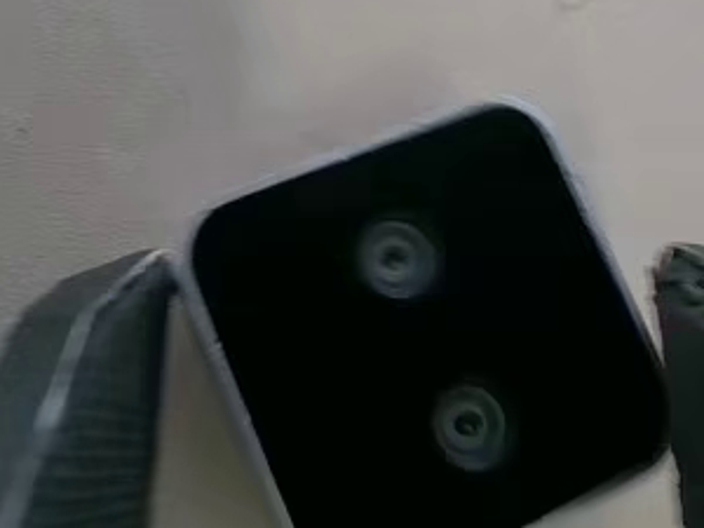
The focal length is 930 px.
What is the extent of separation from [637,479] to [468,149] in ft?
0.14

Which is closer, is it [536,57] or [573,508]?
[573,508]

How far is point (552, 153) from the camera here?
110 mm

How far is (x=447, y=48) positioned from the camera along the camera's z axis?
0.13 metres

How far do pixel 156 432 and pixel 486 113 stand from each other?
0.05m

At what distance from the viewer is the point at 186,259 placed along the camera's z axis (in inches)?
4.07

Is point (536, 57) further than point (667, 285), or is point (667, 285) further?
point (536, 57)

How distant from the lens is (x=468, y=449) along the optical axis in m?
0.10

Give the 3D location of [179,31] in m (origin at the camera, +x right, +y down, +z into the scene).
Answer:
(-0.022, -0.030, 0.117)

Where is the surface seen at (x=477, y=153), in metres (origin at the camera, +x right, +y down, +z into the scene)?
(0.015, -0.013, 0.109)

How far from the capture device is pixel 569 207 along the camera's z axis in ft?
0.36

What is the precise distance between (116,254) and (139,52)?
0.03 m

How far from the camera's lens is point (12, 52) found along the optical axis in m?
0.11

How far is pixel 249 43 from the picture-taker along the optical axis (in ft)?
0.39

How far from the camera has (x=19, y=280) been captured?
10.5 cm

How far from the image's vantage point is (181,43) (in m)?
0.12

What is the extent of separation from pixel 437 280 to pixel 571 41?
47mm

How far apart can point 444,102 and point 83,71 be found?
4.7 centimetres

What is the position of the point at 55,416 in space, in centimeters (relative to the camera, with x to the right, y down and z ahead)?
(-2.2, 1.1, 6.9)
